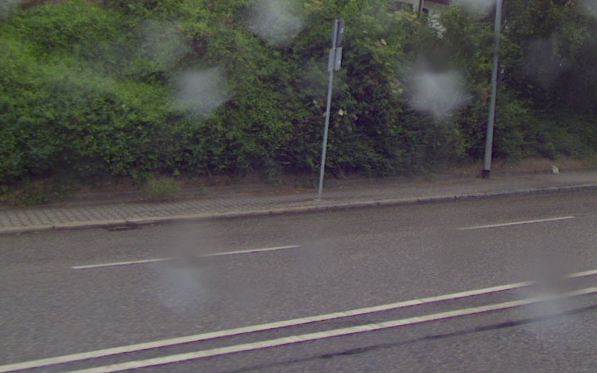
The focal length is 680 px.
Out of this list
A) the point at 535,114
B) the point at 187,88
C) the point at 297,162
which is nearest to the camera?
the point at 187,88

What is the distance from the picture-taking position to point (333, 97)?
15.0 metres

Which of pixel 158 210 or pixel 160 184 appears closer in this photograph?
pixel 158 210

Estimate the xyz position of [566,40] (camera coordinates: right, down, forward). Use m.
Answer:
(7.32, -3.83, 18.03)

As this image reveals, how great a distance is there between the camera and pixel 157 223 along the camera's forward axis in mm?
11009

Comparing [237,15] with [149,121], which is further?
[237,15]

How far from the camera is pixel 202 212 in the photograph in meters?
11.9

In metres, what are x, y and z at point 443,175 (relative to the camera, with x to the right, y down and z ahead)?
(3.73, -0.26, 17.37)

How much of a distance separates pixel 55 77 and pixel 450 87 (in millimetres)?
9823

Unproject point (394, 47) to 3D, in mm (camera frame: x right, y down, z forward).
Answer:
(2208, -3052, 15220)

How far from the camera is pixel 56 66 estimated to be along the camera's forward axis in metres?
12.6

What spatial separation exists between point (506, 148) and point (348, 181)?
595 centimetres

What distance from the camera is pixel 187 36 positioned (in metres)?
13.6

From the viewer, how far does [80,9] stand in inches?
581

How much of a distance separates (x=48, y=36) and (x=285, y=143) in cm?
547

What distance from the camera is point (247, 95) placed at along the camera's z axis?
14274 millimetres

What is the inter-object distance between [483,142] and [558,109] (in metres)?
5.03

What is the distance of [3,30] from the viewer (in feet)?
46.0

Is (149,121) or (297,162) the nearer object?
(149,121)

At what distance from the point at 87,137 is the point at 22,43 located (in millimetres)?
2608

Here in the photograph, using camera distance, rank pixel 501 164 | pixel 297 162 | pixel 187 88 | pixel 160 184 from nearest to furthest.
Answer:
pixel 160 184 < pixel 187 88 < pixel 297 162 < pixel 501 164

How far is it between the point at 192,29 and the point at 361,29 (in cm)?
406

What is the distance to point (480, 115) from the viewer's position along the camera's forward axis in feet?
60.0
